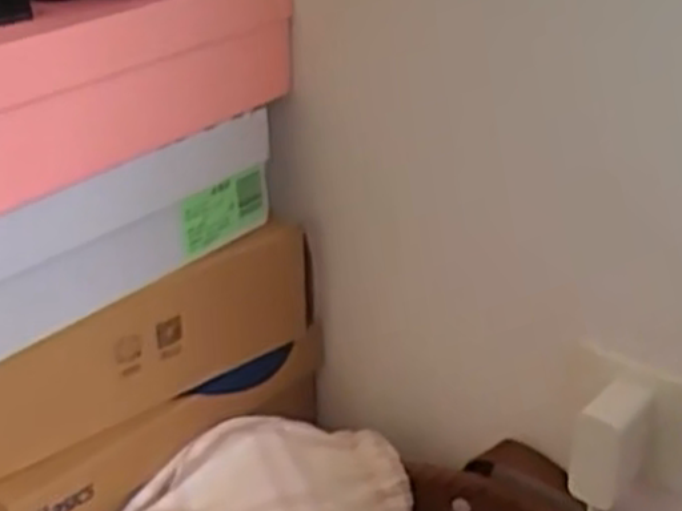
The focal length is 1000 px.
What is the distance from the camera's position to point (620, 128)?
33.50 inches

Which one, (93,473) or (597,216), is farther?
(597,216)

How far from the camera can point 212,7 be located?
2.284 ft

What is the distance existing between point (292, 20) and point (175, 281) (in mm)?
232

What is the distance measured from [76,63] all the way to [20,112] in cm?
4.7

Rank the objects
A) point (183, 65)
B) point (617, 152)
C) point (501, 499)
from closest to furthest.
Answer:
point (183, 65)
point (501, 499)
point (617, 152)

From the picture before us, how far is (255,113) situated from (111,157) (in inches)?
5.70

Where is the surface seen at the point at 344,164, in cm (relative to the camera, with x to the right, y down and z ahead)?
(0.3, -8.0, 86.8)

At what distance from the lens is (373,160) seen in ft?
2.896

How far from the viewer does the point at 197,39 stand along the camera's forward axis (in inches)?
27.07

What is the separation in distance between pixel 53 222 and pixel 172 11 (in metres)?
0.166

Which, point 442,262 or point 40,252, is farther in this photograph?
point 442,262

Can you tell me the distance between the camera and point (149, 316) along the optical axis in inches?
28.56

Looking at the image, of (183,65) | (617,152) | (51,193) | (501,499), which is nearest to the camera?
(51,193)

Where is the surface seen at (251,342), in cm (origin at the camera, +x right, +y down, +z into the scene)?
(-7.2, 6.9, 80.3)

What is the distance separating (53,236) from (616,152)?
19.06 inches

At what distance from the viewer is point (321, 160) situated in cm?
84.6

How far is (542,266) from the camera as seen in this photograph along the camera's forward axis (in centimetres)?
90.2

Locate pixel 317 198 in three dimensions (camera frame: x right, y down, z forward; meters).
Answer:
(-0.020, -0.049, 0.850)

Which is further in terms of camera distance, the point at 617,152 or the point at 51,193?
the point at 617,152

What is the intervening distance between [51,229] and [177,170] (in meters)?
0.112

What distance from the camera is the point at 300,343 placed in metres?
0.840

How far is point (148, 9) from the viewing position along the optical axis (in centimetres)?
65.6
